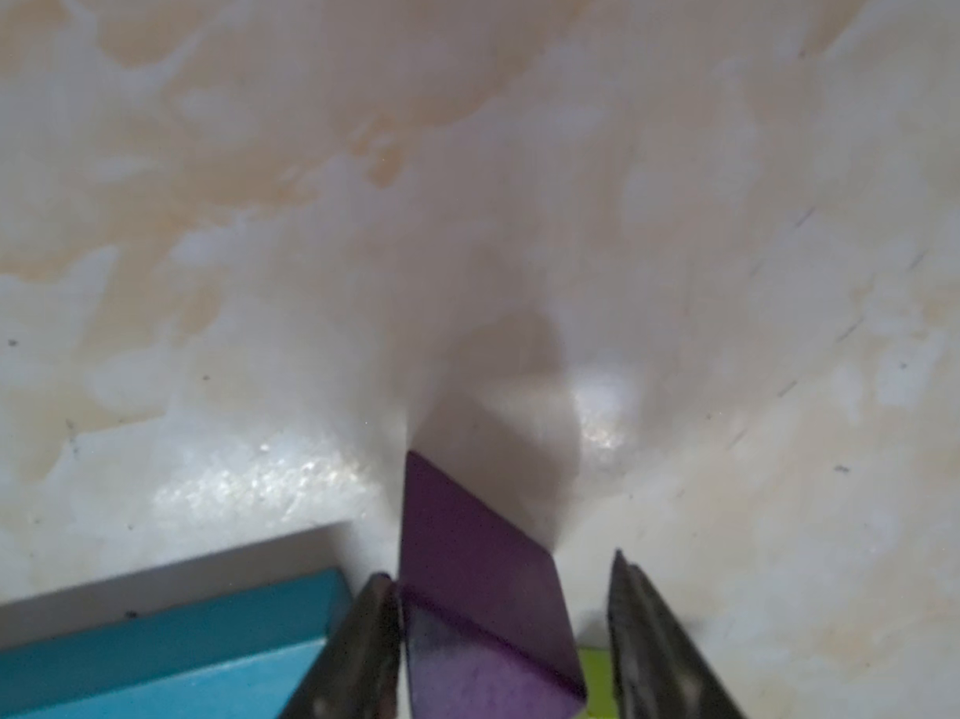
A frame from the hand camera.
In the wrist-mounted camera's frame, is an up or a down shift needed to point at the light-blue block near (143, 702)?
Down.
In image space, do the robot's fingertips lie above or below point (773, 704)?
Above.
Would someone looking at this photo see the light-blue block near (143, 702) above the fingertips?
No.
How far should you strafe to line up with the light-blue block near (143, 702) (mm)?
68 millimeters to the left.
